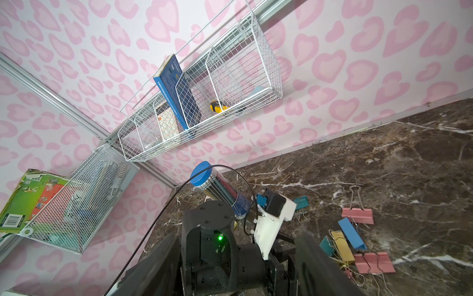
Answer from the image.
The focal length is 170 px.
Forward gap along the tool axis between gripper tips and the pink clip near (x=373, y=263)? 108 mm
Am I, at my fingertips, closer than 490 mm to the blue lid near (x=201, y=178)? yep
In the image from the wrist camera, what shift lines the gripper up on the pink clip near (x=373, y=263)? right 233 mm, then down 198 mm
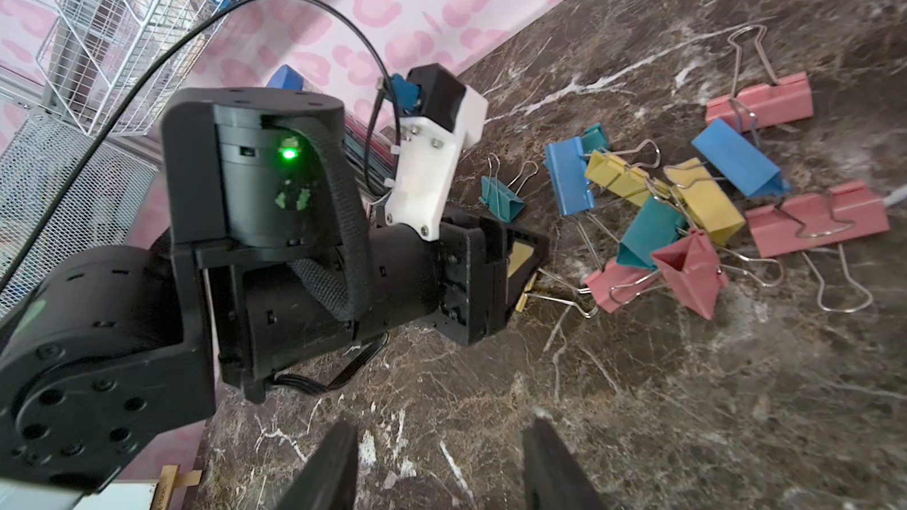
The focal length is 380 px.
Forward gap along the tool axis between gripper tips and the blue clip near (x=723, y=146)? 171 mm
Am I, at my fingertips, closer than 490 mm to the pink clip near (x=817, y=219)? yep
In the image from the wrist camera, what shift lines the gripper up on the blue clip near (x=723, y=146)? right 178 mm, then up 24 mm
